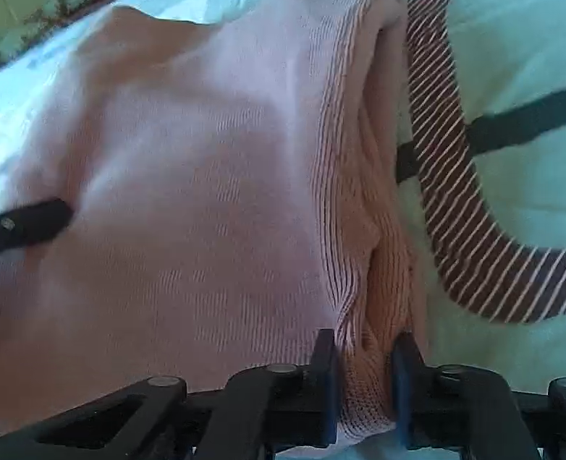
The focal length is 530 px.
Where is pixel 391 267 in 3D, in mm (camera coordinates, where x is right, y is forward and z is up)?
(28, 140, -10)

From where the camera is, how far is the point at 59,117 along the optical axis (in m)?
0.249

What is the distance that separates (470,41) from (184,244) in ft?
0.611

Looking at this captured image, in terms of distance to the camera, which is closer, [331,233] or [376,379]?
[376,379]

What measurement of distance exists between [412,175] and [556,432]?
0.529ft

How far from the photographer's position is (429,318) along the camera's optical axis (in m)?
0.181

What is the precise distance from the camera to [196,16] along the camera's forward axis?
448 millimetres

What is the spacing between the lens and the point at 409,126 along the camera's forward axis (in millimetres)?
244

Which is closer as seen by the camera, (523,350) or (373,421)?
(373,421)

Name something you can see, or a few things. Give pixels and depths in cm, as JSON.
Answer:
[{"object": "garment", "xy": [194, 164], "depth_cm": 19.4}]

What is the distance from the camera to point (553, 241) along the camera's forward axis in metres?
0.173

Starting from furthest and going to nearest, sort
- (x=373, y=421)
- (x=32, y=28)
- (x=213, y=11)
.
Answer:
1. (x=32, y=28)
2. (x=213, y=11)
3. (x=373, y=421)

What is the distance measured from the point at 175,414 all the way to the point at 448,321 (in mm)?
119

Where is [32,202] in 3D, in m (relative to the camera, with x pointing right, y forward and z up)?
(-0.111, 0.221, 0.011)

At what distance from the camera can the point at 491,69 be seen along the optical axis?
24.1cm

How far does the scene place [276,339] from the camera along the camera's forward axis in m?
0.150

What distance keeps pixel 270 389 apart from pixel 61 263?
0.453ft

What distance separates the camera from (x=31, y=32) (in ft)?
4.398
